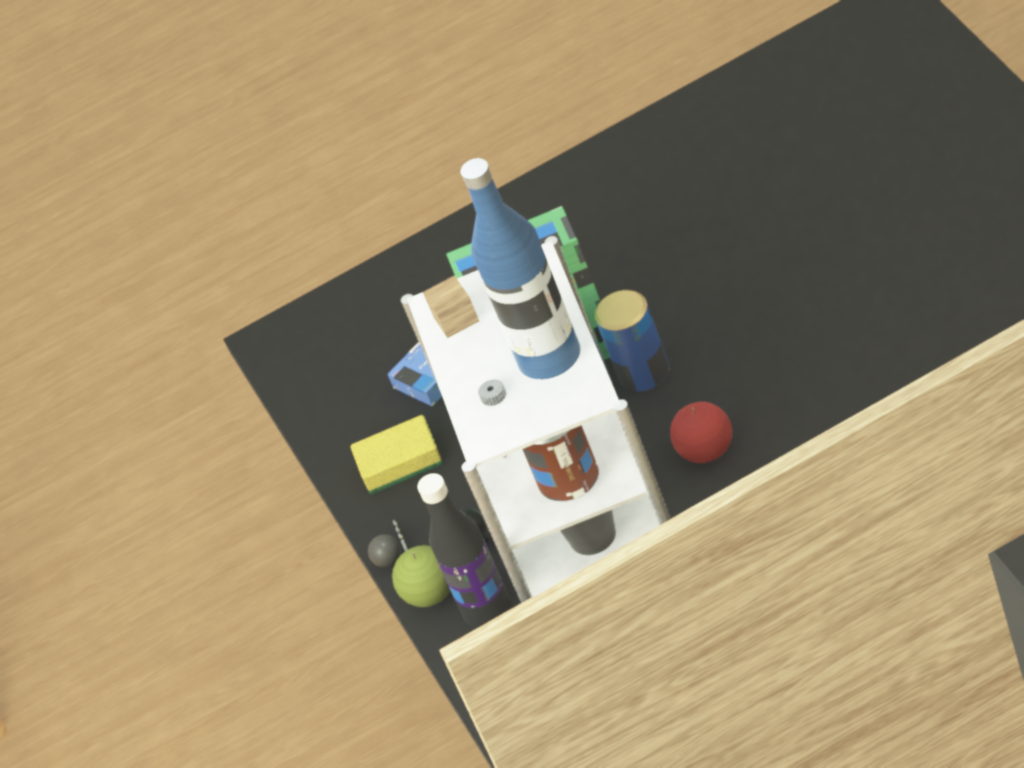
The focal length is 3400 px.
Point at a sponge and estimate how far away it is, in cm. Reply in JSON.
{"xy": [396, 454], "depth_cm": 422.1}
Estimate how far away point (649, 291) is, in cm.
433.9
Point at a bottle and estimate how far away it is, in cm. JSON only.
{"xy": [463, 556], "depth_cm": 394.0}
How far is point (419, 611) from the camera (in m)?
4.079
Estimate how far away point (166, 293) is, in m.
5.570
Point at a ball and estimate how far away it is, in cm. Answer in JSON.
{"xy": [384, 550], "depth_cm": 411.4}
